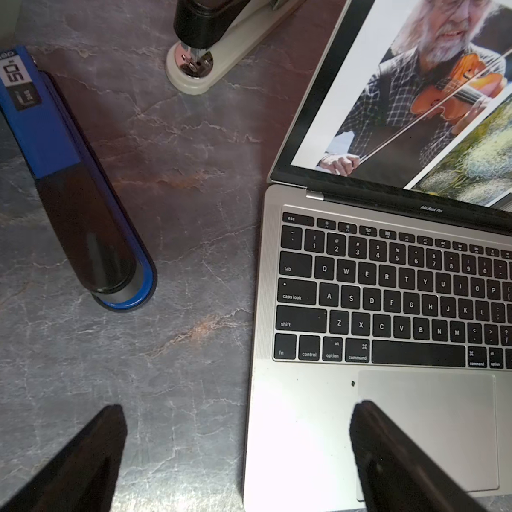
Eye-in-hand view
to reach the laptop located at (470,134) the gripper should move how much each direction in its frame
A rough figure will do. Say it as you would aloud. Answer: Fifteen centimetres right, seven centimetres up, fourteen centimetres forward
